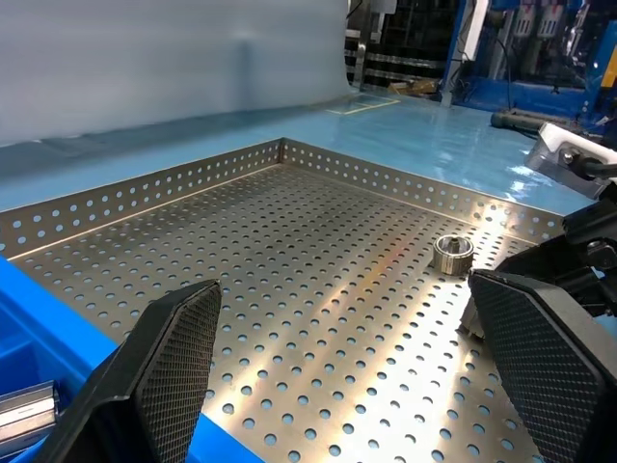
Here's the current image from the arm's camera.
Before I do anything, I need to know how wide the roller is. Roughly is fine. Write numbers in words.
four centimetres
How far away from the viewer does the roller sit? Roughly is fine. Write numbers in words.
thirty-three centimetres
